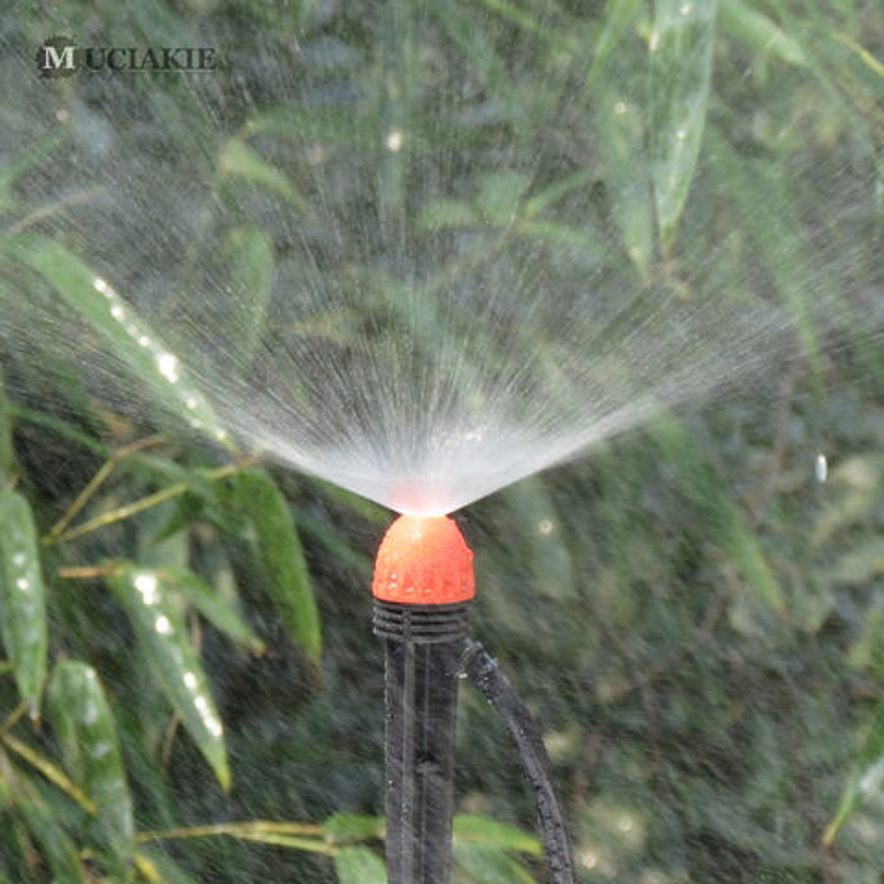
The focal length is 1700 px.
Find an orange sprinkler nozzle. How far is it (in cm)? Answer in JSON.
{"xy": [424, 562], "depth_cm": 33.9}
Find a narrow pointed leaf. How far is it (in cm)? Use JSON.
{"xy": [174, 660], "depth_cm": 43.5}
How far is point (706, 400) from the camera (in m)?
0.46
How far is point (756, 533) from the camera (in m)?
0.47
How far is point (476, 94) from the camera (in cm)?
46.8
